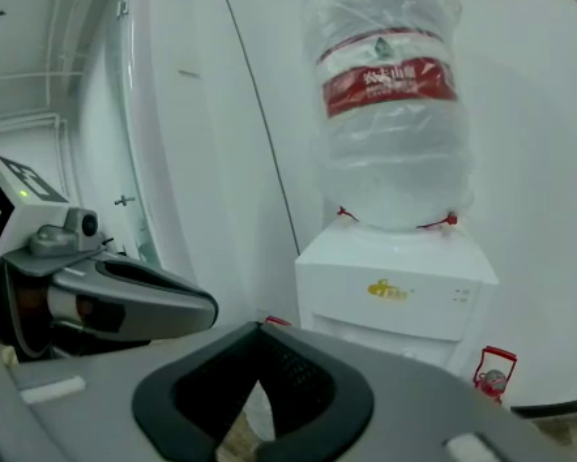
Could you estimate how far the spot at pixel column 225, row 137 is from the camera?
Answer:
Roughly 0.66 meters.
the camera and the dispenser seen at column 396, row 290 less than 0.4 meters apart? (Y/N)
Answer:
Y.
What's the straight distance from the dispenser seen at column 396, row 290 over to the spot at pixel column 182, row 290?
Answer:
Roughly 0.26 meters.
Work out how far the spot at pixel column 165, row 225 is from the camera's viewpoint.
Answer:
Roughly 0.55 meters.
Distance from the spot at pixel column 165, row 225 to the spot at pixel column 265, row 276?
Answer:
Roughly 0.42 meters.
What's the 3D distance the spot at pixel column 414, row 353 to the spot at pixel column 225, row 137?
Answer:
Roughly 0.81 meters.
